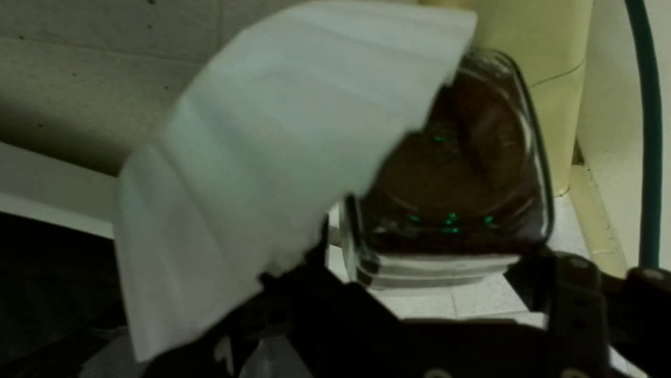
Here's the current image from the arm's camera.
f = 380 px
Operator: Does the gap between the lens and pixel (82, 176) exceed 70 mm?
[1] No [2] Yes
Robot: [2] Yes
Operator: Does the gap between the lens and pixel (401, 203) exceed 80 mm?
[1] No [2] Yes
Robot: [2] Yes
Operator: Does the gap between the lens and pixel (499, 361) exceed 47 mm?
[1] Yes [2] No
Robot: [1] Yes
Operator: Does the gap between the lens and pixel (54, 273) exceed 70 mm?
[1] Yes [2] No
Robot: [1] Yes
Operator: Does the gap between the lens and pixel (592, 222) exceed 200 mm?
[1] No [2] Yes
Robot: [2] Yes
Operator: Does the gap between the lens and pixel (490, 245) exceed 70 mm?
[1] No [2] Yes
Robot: [2] Yes
